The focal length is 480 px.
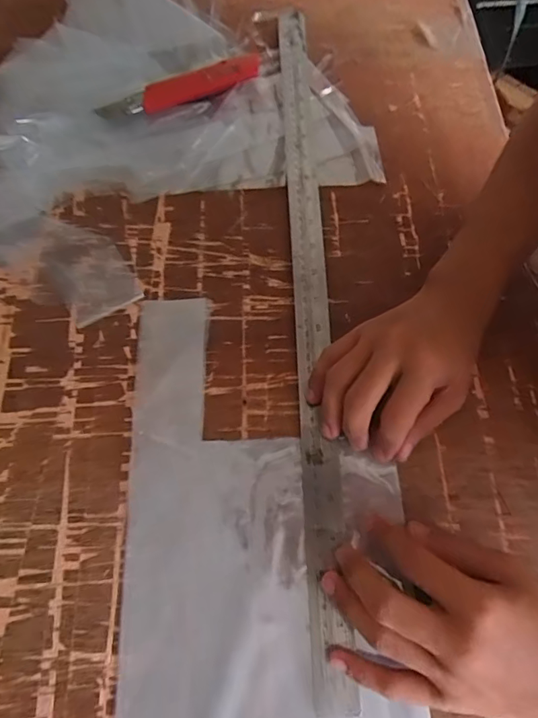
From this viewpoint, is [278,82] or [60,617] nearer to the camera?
[60,617]

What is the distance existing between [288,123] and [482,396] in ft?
1.031

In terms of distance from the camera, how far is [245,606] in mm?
307

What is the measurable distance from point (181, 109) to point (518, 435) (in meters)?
0.412

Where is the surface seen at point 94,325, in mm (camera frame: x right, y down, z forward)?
(-138, -26, 382)

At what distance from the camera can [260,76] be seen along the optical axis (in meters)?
0.483

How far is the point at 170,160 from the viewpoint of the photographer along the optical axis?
43.8 centimetres

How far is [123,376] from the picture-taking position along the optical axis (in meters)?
0.367

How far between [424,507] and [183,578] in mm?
168

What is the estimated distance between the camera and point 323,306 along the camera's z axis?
385 mm

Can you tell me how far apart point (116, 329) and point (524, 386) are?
323 mm

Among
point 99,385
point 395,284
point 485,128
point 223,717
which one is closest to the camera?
point 223,717

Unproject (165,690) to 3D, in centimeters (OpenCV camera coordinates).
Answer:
(-6.2, 19.8, 28.9)

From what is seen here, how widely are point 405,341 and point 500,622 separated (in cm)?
16.4

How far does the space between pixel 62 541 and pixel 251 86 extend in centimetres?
43.9

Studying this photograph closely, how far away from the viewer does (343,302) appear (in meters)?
0.397

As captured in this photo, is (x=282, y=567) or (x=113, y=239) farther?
(x=113, y=239)

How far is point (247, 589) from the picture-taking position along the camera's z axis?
31.1 centimetres

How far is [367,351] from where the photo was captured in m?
0.322

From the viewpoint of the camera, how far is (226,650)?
11.68 inches

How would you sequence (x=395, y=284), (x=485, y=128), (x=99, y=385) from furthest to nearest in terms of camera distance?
(x=485, y=128) > (x=395, y=284) > (x=99, y=385)

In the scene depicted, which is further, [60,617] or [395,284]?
[395,284]

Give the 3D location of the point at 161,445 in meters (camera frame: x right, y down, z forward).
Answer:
(-0.077, 0.062, 0.345)
